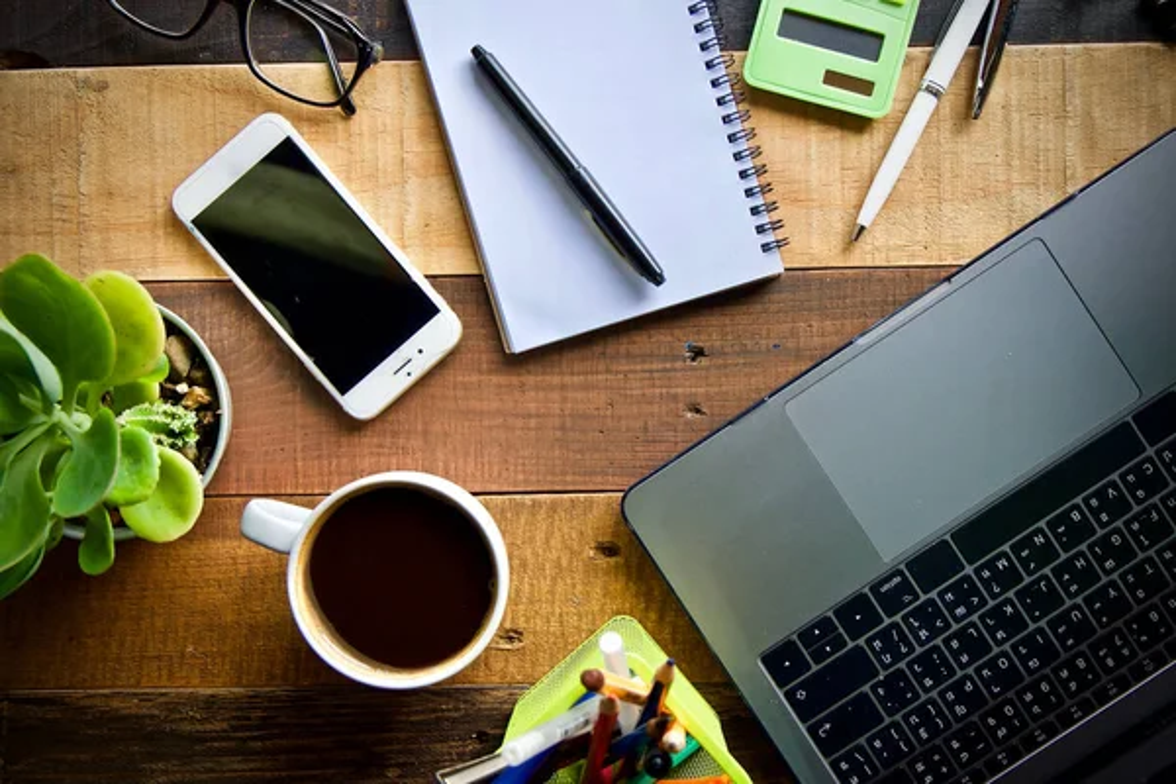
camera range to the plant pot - 71.7 centimetres.
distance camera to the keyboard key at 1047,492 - 71.1 centimetres.
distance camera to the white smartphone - 73.9 centimetres.
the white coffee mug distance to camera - 69.7 centimetres.
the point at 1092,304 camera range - 72.0 centimetres.
